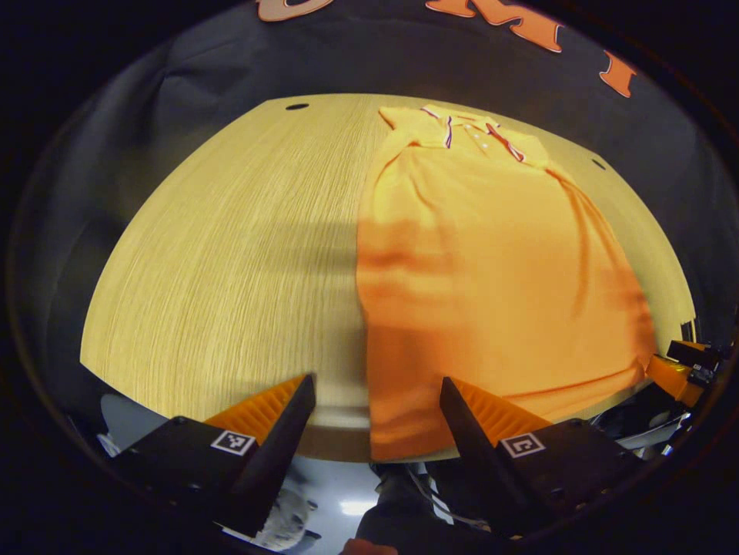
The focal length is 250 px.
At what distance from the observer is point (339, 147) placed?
0.298m

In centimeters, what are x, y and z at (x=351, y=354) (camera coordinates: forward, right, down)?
(15.9, -1.3, 5.9)

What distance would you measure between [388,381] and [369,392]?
15mm

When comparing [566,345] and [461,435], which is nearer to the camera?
[461,435]

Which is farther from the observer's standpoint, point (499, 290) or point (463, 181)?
point (463, 181)

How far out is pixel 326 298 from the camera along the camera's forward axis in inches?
7.10

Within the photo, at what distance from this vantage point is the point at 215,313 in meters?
0.170

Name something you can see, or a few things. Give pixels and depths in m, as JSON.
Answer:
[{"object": "bench", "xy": [225, 255], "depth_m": 0.199}]

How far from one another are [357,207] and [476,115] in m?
0.475

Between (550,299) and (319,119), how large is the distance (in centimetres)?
47.9

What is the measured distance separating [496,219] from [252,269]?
239mm

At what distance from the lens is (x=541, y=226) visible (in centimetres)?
22.1

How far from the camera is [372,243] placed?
0.201 metres

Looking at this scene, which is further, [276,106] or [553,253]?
[276,106]

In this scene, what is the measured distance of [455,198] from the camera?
0.235 m

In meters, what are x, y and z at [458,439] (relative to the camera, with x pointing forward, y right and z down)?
(0.090, 0.043, 0.090)

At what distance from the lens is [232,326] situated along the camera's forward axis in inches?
6.52

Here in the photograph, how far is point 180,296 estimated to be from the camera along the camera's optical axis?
6.86 inches
